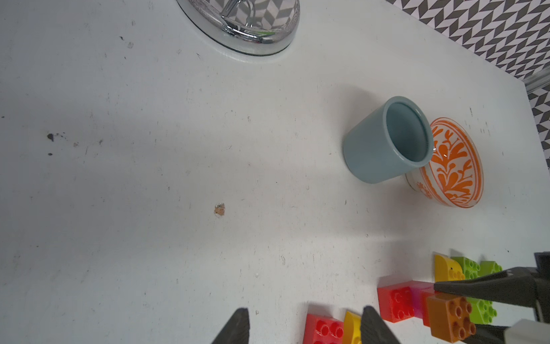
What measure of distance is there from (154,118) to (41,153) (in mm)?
80

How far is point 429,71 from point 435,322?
41.4 centimetres

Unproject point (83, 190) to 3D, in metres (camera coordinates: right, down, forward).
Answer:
(-0.146, 0.014, 0.186)

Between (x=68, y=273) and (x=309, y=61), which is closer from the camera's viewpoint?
(x=68, y=273)

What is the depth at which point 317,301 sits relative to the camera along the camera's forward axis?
0.221m

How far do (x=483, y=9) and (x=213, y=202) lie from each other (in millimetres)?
631

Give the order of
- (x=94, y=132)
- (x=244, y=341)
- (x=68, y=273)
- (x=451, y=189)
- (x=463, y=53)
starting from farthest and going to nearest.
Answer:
(x=463, y=53) → (x=451, y=189) → (x=94, y=132) → (x=68, y=273) → (x=244, y=341)

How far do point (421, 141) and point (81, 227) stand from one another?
32.8 cm

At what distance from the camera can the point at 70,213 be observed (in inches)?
7.06

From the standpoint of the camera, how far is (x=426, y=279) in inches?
10.93

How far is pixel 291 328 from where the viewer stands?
0.206m

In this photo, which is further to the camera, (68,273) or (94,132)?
(94,132)

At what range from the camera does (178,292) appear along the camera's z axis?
0.186 m

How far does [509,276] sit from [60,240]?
0.357 meters

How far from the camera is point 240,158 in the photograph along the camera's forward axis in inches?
9.32

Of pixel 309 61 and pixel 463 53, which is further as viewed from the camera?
pixel 463 53

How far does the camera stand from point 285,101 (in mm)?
277

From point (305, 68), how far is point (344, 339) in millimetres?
302

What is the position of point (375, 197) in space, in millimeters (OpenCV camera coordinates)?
(135, 32, 286)

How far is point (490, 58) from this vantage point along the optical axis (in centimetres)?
54.5

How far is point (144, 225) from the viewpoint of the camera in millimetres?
192

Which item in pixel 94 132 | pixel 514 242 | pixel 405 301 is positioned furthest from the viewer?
pixel 514 242

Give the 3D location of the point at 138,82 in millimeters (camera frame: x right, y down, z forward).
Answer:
(-124, -75, 224)
